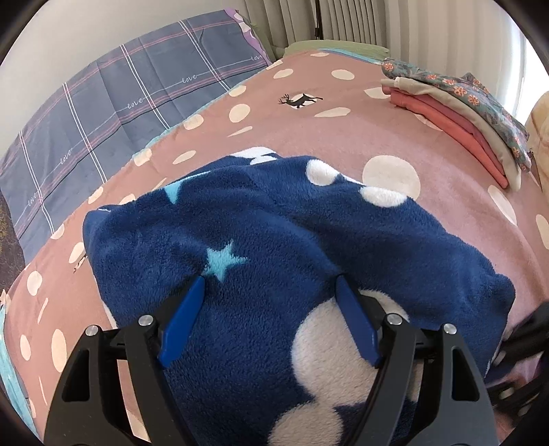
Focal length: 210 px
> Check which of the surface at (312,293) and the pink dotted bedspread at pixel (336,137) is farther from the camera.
Looks like the pink dotted bedspread at pixel (336,137).
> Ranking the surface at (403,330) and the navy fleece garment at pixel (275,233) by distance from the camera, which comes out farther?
The navy fleece garment at pixel (275,233) is further.
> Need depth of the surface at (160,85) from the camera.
It's 63.5 centimeters away.
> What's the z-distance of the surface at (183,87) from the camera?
It's 68.5 centimeters away.
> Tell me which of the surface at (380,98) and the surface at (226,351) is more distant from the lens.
the surface at (380,98)
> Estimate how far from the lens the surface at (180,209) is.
The camera is 14.0 centimeters from the surface at (180,209).
